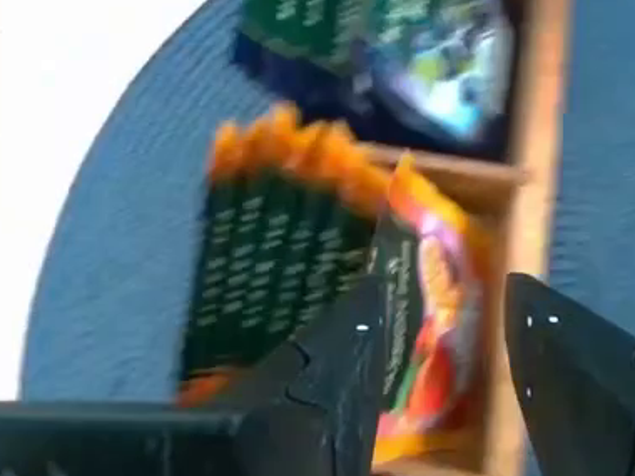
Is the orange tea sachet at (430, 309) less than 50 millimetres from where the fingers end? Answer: Yes
